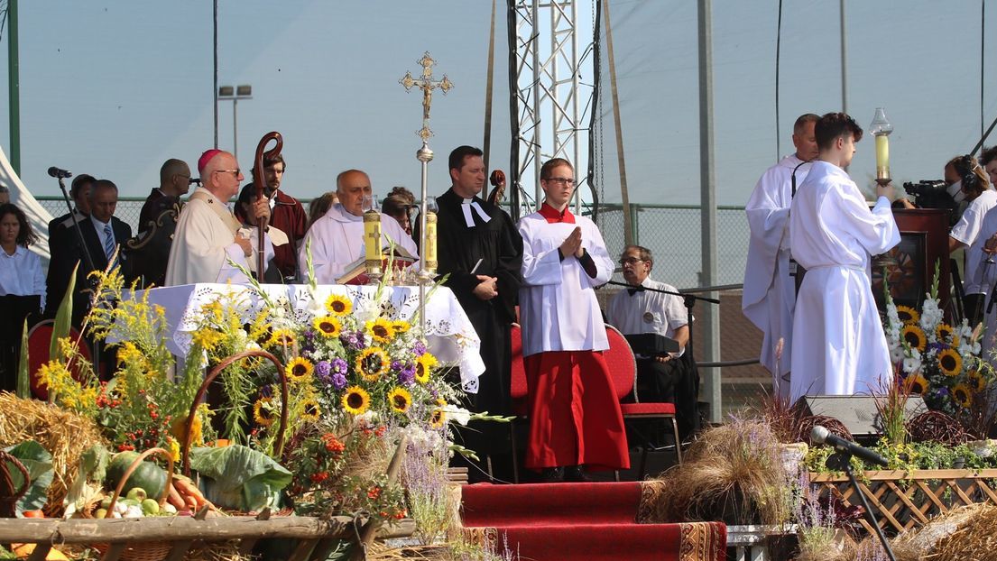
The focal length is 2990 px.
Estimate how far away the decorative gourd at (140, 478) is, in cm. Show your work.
Opposite edges: (105, 469), (166, 478)
Actual size across the line of sight ≈ 22.2 cm
Size in pixels = √((166 - 105)² + (478 - 469)²) = 62 px
Depth = focal length · actual size / size in pixels = 2990 · 22.2 / 62 = 1070.6 cm
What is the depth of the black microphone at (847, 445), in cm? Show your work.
Opposite edges: (810, 431), (888, 461)
Actual size across the line of sight ≈ 31.5 cm
Size in pixels = √((888 - 810)² + (461 - 431)²) = 84 px
Depth = focal length · actual size / size in pixels = 2990 · 31.5 / 84 = 1121.2 cm
